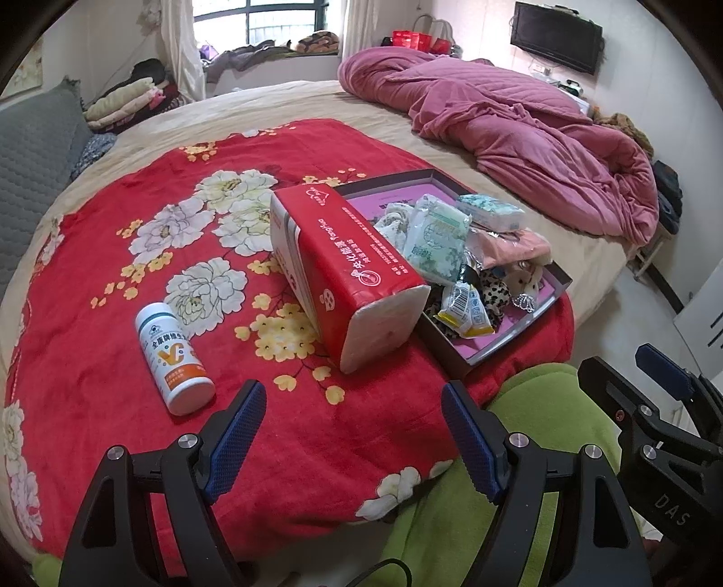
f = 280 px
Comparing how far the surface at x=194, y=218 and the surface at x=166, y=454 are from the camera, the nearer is the surface at x=166, y=454.
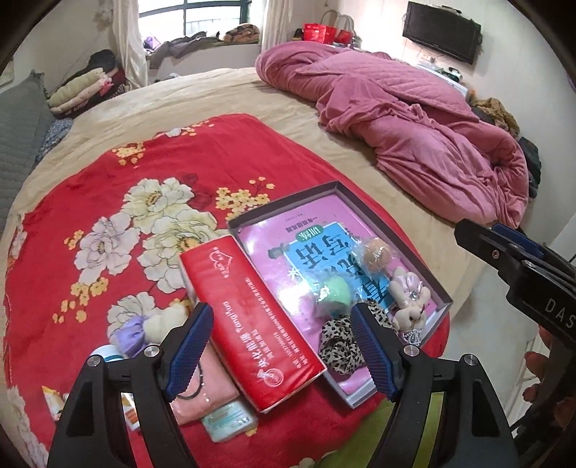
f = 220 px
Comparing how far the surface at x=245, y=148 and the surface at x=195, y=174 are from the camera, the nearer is the surface at x=195, y=174.
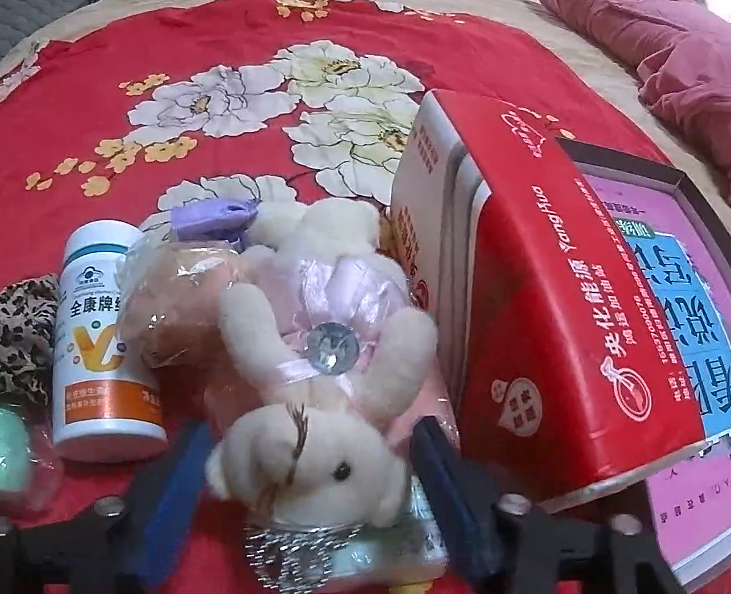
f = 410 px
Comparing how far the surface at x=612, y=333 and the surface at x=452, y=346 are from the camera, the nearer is the surface at x=612, y=333.
